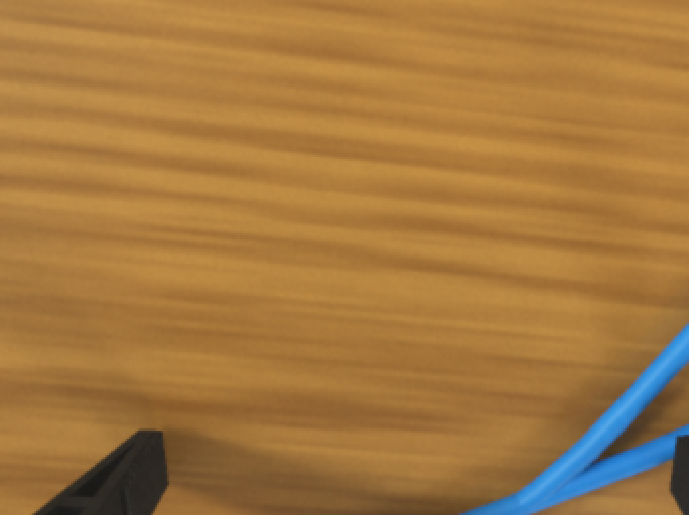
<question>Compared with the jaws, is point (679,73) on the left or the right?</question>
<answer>Right, that's it.</answer>
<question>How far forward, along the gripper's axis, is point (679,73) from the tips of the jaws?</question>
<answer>Approx. 0.8cm.</answer>
